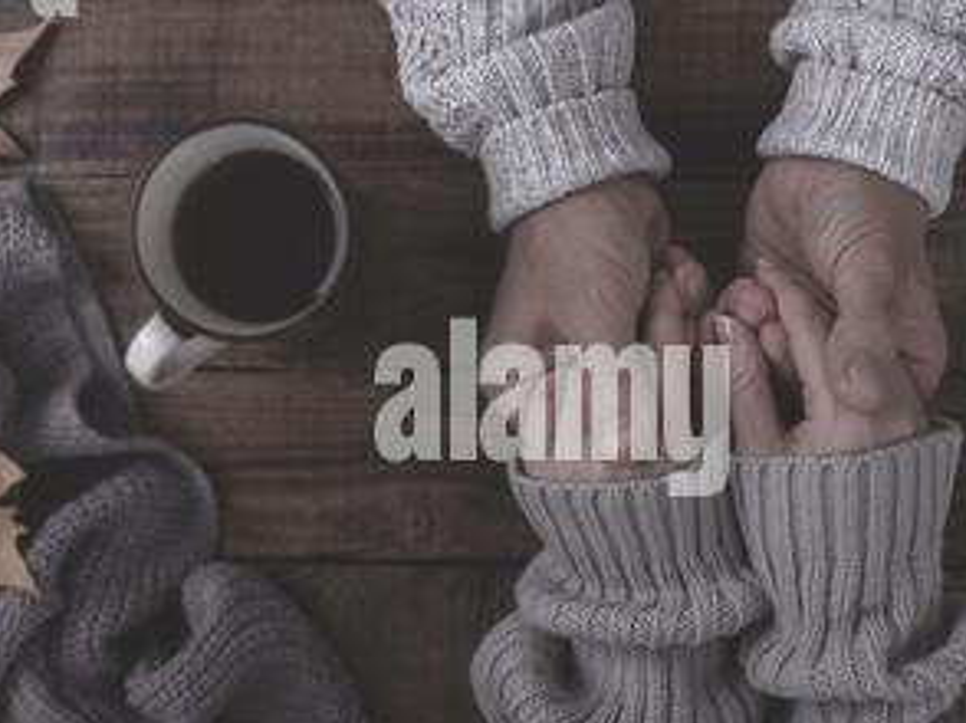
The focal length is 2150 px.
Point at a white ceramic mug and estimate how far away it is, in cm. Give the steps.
Location: (165, 277)
Endpoints: (152, 389), (267, 126)
Apparent span = √((267 - 152)² + (389 - 126)²) = 287 px
Actual span ≈ 11.5 cm
Distance from the camera = focal length × actual span / apparent span = 2150 × 11.5 / 287 = 86.1 cm
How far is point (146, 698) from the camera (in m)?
0.91
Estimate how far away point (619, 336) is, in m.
0.88
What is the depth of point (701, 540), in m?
0.86
